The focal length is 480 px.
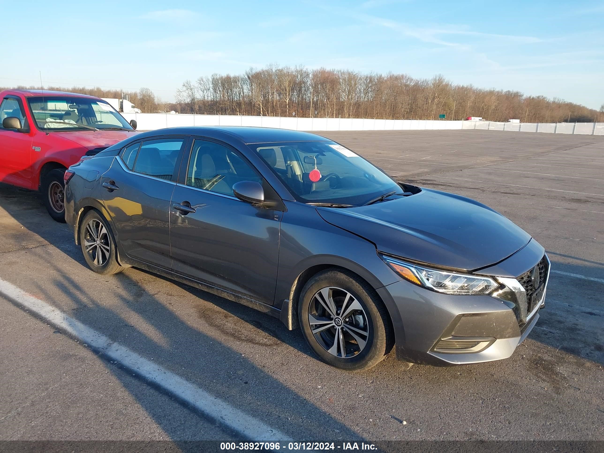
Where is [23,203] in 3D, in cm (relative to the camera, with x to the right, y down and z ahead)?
(-532, -45, 908)

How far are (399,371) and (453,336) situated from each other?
64 centimetres

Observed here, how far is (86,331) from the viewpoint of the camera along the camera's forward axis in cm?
400

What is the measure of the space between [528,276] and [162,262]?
3196 mm

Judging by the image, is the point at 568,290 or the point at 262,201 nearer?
the point at 262,201

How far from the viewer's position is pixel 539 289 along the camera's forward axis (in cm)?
358

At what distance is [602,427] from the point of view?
9.50 ft

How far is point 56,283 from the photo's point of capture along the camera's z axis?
16.7 ft

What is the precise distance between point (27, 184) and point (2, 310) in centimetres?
435

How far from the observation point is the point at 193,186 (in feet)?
14.1

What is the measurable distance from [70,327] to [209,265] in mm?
1294

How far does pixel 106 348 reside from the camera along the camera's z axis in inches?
147

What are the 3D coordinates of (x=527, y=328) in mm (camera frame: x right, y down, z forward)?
(1586, 716, 3340)

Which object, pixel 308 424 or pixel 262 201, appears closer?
pixel 308 424

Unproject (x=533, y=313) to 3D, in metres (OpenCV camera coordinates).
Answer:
(1.69, 0.64, 3.47)

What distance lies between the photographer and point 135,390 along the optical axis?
3.17 meters

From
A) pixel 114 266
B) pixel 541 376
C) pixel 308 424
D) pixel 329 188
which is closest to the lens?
pixel 308 424

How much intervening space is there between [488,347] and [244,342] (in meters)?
1.86

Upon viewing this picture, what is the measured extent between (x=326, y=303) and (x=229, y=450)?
123 cm

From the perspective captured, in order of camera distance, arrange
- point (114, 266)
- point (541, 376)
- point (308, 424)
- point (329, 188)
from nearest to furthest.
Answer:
point (308, 424), point (541, 376), point (329, 188), point (114, 266)

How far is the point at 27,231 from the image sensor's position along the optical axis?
708 cm

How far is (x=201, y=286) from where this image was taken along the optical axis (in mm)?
4328
